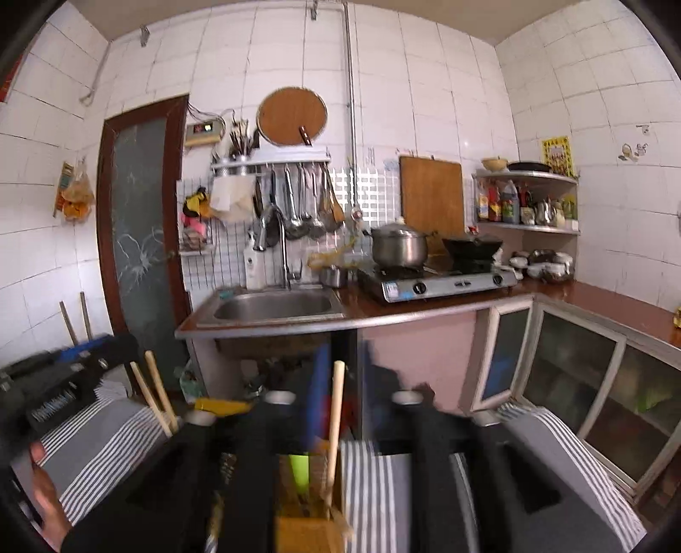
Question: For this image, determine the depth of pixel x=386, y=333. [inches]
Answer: About 37.0 in.

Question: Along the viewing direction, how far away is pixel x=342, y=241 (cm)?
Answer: Roughly 135.0 cm from the viewpoint.

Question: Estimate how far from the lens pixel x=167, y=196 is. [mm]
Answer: Depth: 1137 mm.

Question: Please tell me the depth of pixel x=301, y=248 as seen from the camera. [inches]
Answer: Looks like 50.3 in.

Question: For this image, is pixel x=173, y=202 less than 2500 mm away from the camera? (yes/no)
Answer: Yes

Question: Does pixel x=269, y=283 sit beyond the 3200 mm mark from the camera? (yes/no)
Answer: No

